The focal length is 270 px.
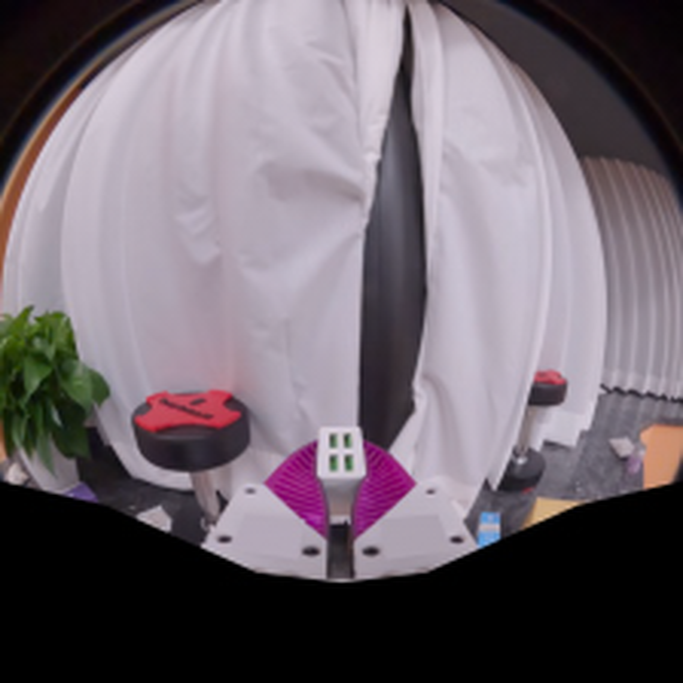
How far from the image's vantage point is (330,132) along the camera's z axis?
23.9 cm

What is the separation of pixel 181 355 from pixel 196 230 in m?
0.174

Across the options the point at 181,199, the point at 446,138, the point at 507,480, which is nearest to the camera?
the point at 181,199

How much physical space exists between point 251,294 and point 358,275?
12.4 centimetres

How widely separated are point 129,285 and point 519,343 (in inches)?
21.43

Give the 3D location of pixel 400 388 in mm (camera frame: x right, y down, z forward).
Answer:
(79, 64, 348)

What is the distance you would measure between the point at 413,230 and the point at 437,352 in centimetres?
16.7

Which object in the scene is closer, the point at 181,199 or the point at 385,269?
the point at 181,199

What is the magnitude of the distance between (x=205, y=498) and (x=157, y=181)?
1.423ft

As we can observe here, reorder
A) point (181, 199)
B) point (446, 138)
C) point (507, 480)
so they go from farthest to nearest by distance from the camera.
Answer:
point (507, 480)
point (446, 138)
point (181, 199)

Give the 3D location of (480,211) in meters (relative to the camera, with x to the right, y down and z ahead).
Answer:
(0.184, -0.172, 0.290)

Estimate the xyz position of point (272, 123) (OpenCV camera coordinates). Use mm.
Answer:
(-72, -228, 201)

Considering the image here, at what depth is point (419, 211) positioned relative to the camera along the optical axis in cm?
32.8

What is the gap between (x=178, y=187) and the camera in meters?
0.227

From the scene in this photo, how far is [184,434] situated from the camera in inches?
9.21

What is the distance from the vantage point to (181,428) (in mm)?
244

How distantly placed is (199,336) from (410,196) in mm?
338

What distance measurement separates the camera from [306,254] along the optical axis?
0.270 m

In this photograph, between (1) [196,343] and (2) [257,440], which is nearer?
(1) [196,343]

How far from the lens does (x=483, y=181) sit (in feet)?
0.912

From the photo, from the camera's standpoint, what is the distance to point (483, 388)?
1.071ft

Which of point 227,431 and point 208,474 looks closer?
point 227,431

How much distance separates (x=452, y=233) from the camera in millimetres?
314
